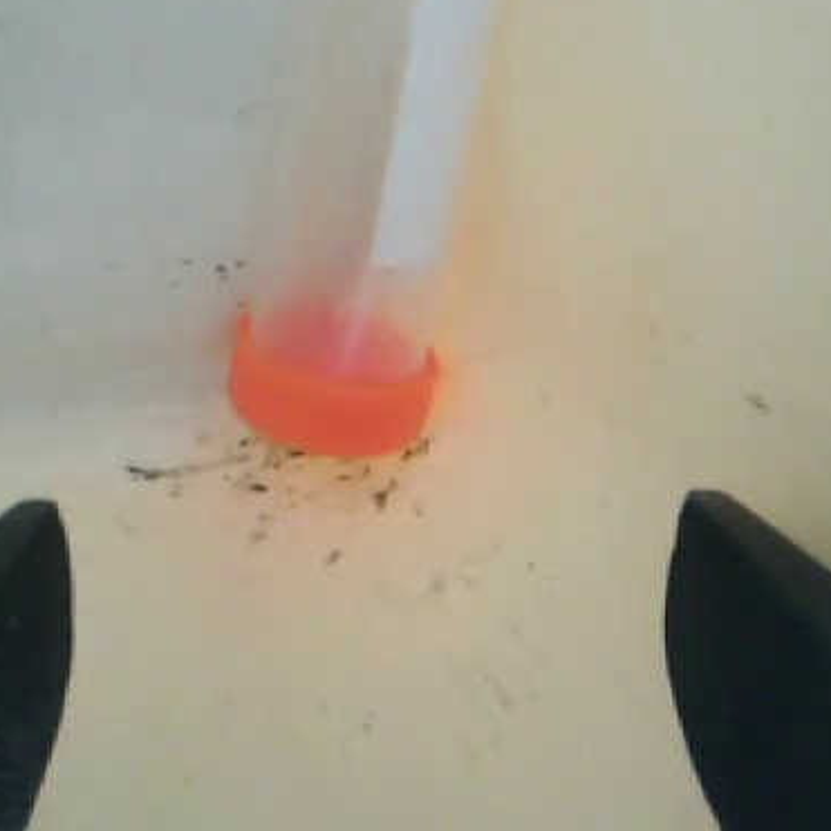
The orange-red screw cap is approximately 0.028 meters in width.
In camera coordinates, the orange-red screw cap has a depth of 0.196 meters.
